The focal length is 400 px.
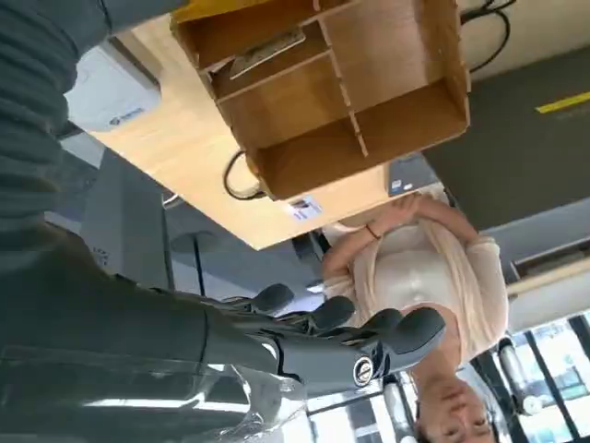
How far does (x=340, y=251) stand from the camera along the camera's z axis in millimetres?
1177

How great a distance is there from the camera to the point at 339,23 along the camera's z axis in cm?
33.0

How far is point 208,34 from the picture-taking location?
1.043ft

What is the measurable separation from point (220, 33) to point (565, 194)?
12.55 inches

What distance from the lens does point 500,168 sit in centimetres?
37.9

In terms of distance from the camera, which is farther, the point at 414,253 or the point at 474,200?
the point at 414,253

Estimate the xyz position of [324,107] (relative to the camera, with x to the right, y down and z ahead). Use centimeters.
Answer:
(3.0, -11.1, 39.0)

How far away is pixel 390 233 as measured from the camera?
1.142 m

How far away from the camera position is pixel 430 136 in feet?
1.184

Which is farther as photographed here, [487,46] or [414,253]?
[414,253]

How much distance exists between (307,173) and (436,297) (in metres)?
0.768

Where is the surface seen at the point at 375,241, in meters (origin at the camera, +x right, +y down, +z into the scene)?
(0.235, 0.057, 1.138)

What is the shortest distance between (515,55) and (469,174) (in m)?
0.227

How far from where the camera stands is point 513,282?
271.2cm

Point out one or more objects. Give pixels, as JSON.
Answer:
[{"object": "card", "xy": [267, 53]}]

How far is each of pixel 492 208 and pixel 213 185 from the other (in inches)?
16.07

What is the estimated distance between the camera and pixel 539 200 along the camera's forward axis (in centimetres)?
33.4
